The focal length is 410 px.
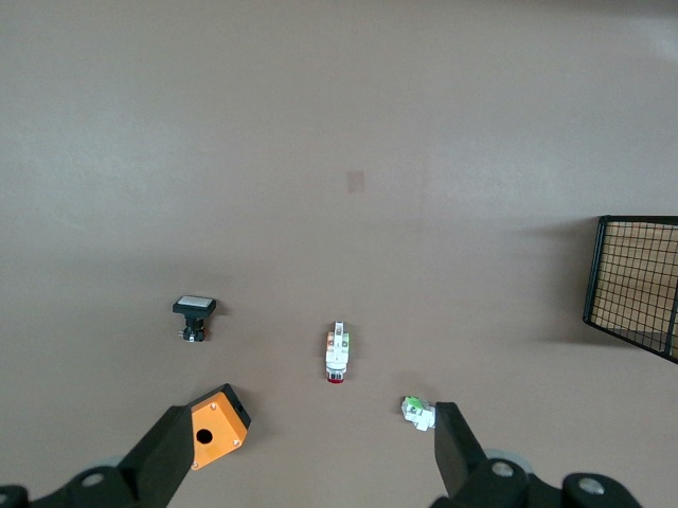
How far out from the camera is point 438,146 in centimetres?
56.3

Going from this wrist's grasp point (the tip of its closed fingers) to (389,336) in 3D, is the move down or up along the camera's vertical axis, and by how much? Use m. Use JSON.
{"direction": "down", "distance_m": 0.050}

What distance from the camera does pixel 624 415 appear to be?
2.013 ft

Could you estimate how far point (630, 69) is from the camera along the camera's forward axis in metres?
0.554

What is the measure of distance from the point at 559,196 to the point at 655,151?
0.475ft

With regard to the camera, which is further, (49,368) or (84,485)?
(49,368)

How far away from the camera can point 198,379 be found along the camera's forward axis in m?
0.600

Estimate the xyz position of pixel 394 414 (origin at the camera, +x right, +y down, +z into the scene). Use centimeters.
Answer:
(7.8, 23.2, 61.0)

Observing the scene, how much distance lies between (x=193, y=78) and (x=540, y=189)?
50.0cm

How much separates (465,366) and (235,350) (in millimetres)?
337

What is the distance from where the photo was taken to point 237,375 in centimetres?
60.0

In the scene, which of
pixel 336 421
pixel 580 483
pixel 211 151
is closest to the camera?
pixel 580 483

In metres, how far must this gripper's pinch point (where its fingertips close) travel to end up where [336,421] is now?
0.482

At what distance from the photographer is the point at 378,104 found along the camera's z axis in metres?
0.555

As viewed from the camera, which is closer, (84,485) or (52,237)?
(84,485)

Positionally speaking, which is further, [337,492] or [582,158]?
[337,492]

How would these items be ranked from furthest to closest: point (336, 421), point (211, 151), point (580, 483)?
point (336, 421) → point (211, 151) → point (580, 483)

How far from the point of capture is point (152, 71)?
0.546 meters

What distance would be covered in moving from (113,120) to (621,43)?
694mm

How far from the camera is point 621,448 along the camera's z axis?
2.034 feet

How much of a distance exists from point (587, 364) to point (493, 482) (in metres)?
0.609

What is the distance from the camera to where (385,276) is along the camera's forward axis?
0.584 metres

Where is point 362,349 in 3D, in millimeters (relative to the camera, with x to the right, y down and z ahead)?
(30, 133, 598)

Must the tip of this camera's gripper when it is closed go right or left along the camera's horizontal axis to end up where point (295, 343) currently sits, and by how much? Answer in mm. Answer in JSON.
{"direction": "left", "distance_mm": 58}

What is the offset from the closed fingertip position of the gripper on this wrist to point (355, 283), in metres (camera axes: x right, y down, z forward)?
(0.029, -0.027, 0.421)

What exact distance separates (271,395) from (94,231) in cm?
34.3

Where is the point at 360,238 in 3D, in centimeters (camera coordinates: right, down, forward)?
(2.6, -2.8, 57.7)
